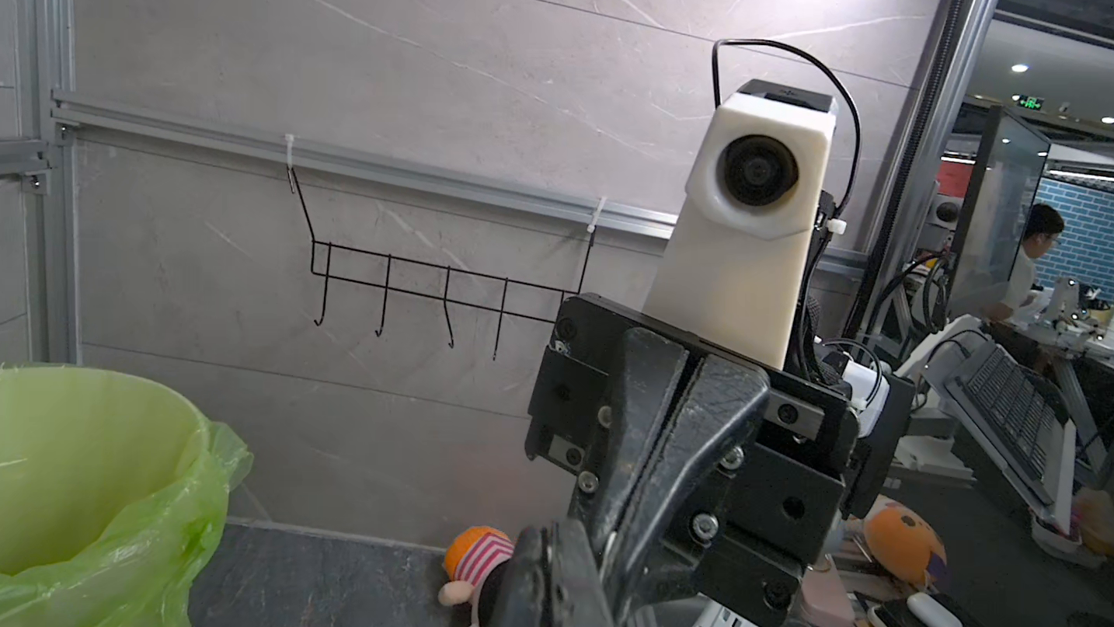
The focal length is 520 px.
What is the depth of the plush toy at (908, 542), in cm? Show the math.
True size ≈ 9.5 cm
Edge pixels: (889, 572), (923, 520)
Size in pixels = sqrt((923 - 889)^2 + (572 - 520)^2) = 62 px
Distance from the camera = focal length * true size / size in pixels = 520 * 9.5 / 62 = 79.7 cm
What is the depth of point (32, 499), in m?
0.424
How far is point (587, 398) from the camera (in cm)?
18.0
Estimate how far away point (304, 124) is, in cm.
64.0
